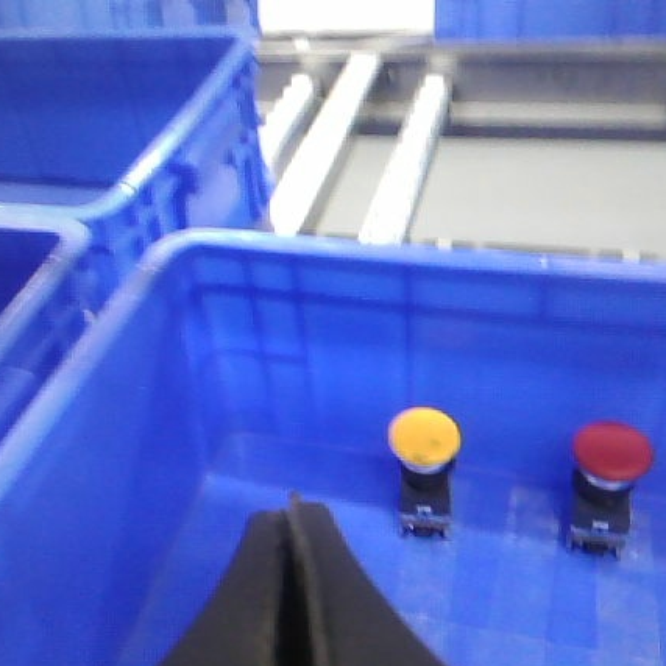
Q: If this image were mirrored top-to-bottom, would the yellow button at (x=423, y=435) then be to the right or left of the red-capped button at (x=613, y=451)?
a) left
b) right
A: a
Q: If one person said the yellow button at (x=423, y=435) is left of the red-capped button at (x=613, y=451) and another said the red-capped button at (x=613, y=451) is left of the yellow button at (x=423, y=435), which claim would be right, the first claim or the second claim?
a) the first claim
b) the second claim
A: a
